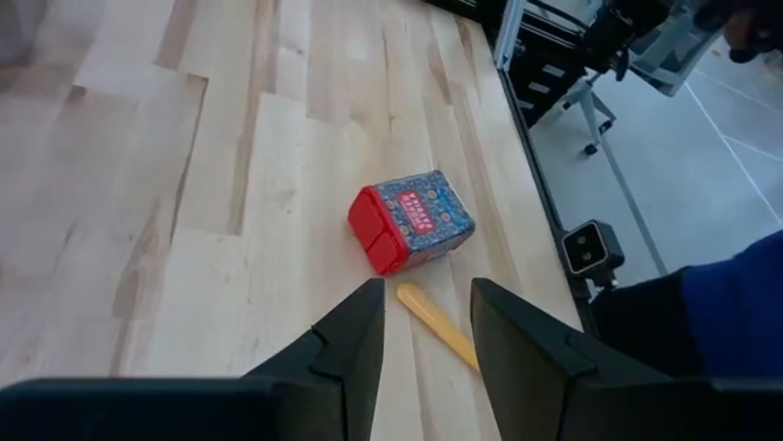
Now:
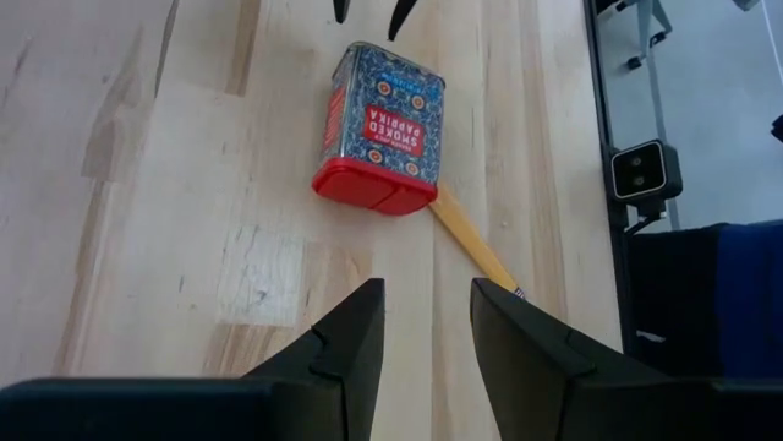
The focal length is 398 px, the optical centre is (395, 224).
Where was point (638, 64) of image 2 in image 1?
[594, 150]
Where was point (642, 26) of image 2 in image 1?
[589, 118]
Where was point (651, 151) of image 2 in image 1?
[591, 229]
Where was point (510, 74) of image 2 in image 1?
[460, 184]
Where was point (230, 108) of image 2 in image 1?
[230, 246]
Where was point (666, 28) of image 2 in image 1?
[610, 118]
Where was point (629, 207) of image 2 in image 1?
[587, 280]
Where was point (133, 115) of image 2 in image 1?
[153, 263]
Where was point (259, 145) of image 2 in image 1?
[255, 272]
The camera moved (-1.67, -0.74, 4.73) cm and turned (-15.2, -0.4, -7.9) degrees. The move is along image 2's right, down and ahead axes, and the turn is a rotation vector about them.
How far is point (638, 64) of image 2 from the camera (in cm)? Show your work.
Match in image 1: (594, 150)
Lens distortion: small
Without the rotation = (594, 150) rotated by (15.2, 0.4, 7.9) degrees = (630, 64)
Parallax in x = 630 - 638 = -8 px, too small to triangulate
Depth ≈ 207.1 cm
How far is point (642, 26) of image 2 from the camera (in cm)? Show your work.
Match in image 1: (589, 118)
Lens distortion: small
Without the rotation = (589, 118) rotated by (15.2, 0.4, 7.9) degrees = (635, 26)
Parallax in x = 635 - 642 = -7 px, too small to triangulate
Depth ≈ 208.6 cm
